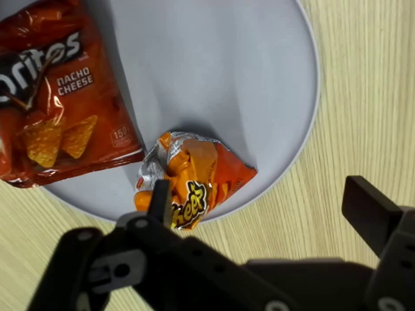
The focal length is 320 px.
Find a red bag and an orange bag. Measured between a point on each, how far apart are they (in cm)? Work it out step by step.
Red bag: pixel (45, 96), depth: about 21.1 cm
Orange bag: pixel (199, 175), depth: about 23.4 cm
Offset in the image plane: about 11.5 cm
Depth offset = 23.4 - 21.1 = 2.3 cm
Straight-line distance = sqrt(offset in the image plane^2 + depth offset^2) = sqrt(11.5^2 + 2.3^2) = 11.7 cm
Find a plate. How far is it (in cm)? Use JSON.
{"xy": [273, 65], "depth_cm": 25.2}
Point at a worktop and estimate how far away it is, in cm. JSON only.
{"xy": [395, 88], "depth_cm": 27.1}
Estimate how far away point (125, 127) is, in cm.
26.2
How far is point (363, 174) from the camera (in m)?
0.321
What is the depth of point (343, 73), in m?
0.263
